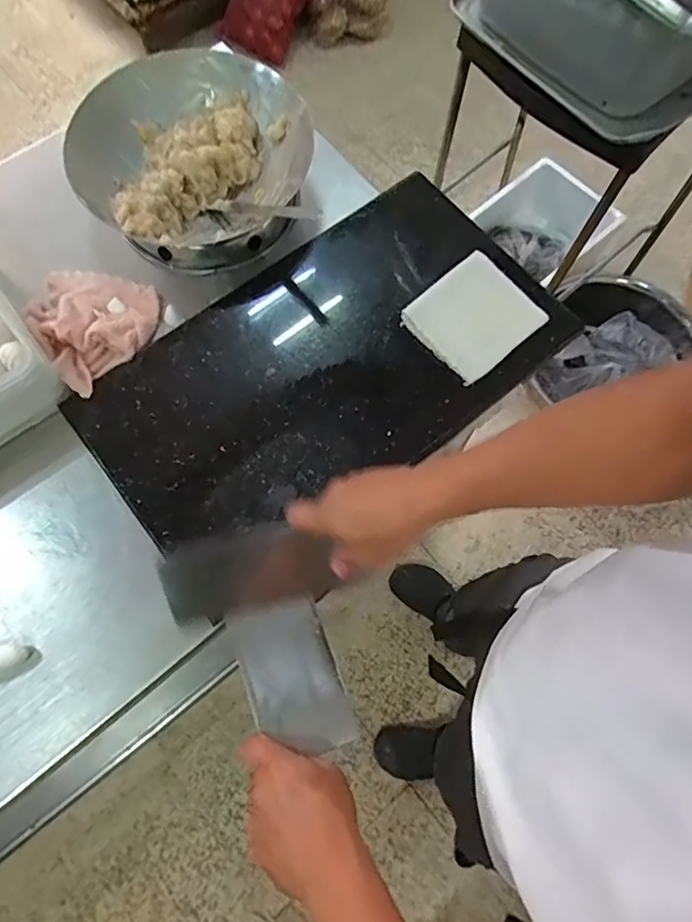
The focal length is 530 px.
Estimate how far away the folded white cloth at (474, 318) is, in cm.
63.2
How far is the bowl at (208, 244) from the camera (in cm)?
68.4
